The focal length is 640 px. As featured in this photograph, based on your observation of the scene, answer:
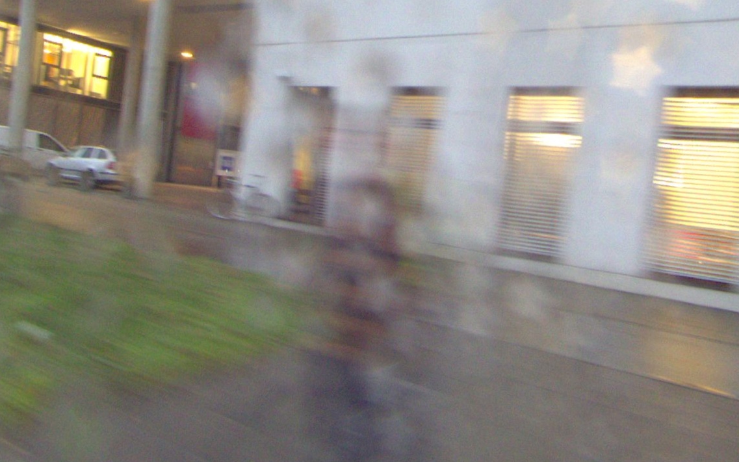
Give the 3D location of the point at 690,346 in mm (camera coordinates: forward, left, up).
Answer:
(6660, -3348, -1156)

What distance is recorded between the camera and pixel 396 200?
2495 mm

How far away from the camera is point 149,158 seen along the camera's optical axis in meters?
19.3

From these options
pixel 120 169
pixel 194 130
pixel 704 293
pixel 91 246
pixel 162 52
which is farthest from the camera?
pixel 194 130

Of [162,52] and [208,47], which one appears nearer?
[162,52]

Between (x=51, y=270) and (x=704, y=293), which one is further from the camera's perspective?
(x=704, y=293)

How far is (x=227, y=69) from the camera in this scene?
41510mm

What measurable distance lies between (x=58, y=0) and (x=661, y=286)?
25.8m

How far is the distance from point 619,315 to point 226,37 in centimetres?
2516

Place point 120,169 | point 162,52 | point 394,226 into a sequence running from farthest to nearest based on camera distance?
point 120,169
point 162,52
point 394,226

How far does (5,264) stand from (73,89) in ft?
101

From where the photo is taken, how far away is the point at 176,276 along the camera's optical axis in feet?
23.7

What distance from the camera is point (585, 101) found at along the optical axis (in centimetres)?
1057

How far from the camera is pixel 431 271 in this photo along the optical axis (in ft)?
8.12

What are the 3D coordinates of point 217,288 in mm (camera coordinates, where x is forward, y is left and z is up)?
(6789, 1586, -573)

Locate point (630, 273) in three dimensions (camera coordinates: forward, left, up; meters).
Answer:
(10.14, -4.16, -0.65)

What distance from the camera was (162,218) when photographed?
1405 cm

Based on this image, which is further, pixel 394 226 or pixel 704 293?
pixel 704 293

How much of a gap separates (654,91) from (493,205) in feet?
10.6

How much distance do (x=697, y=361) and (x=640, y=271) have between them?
4301 mm

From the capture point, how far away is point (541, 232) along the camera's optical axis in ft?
7.10

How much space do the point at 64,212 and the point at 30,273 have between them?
7438 mm

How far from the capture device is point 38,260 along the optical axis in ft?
24.0
